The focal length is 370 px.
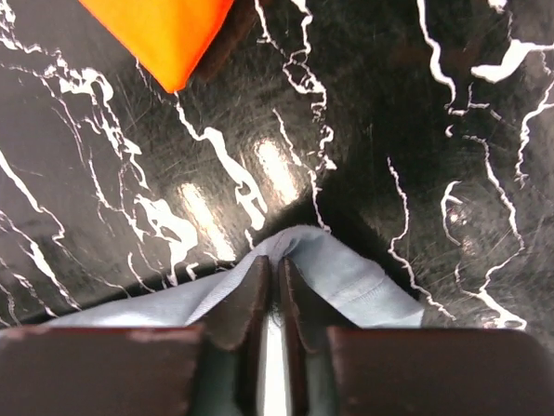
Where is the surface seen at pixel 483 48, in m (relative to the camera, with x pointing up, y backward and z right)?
(0.050, -0.115, 0.066)

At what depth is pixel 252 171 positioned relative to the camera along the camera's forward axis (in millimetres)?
163

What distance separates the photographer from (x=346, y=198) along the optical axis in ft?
0.504

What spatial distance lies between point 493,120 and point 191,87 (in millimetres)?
116

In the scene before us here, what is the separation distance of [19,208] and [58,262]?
1.67 inches

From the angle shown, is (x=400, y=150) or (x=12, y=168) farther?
(x=12, y=168)

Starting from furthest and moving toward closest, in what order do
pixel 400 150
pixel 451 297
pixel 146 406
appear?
pixel 451 297, pixel 400 150, pixel 146 406

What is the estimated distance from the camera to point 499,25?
0.365 ft

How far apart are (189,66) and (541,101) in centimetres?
11.9

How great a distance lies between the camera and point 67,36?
0.538 feet

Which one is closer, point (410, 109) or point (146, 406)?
point (146, 406)

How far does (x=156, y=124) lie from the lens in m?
0.169

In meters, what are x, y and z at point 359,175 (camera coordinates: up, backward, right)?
(0.013, -0.147, 0.033)

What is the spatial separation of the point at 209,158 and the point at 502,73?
0.117 metres

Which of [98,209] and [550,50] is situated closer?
[550,50]

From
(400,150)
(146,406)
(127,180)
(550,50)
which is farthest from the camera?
(127,180)

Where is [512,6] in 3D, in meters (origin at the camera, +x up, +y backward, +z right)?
(0.060, -0.108, 0.070)

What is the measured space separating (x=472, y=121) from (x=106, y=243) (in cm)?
20.2

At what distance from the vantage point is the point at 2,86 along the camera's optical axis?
0.625ft

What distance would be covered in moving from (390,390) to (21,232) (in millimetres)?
281

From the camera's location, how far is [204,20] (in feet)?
0.395

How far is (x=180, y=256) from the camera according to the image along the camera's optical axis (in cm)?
20.3

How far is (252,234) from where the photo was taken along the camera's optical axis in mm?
179
